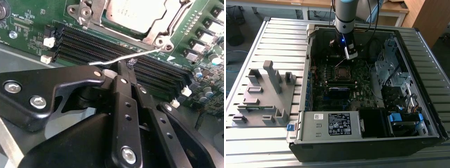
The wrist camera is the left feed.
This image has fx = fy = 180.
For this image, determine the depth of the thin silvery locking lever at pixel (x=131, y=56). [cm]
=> Its depth is about 17.2 cm.
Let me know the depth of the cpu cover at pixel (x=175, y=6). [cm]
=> 13.7 cm from the camera.
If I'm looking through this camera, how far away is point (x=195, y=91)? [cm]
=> Maybe 20.3 cm.
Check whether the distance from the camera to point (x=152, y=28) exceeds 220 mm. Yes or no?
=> no
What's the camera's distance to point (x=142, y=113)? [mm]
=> 104 mm or so.
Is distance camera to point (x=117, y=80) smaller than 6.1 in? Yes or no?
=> yes
